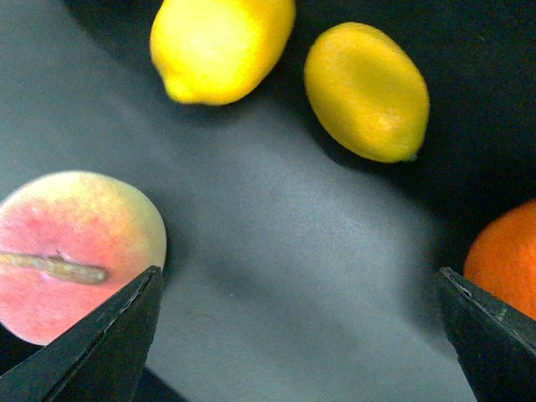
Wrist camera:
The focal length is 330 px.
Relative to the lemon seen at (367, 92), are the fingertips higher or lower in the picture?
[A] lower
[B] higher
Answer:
A
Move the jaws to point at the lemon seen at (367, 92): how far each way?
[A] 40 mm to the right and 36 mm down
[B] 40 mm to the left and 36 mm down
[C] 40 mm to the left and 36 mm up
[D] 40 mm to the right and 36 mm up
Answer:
D
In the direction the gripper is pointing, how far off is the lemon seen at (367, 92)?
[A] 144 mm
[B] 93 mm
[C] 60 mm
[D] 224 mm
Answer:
B
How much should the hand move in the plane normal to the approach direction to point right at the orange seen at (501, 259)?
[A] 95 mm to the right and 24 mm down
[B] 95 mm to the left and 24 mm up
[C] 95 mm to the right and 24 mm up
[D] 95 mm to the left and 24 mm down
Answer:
A
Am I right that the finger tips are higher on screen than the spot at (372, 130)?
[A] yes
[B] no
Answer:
B
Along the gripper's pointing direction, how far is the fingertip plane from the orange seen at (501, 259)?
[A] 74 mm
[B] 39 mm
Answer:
B
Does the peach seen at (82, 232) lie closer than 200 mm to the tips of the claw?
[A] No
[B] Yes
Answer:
B
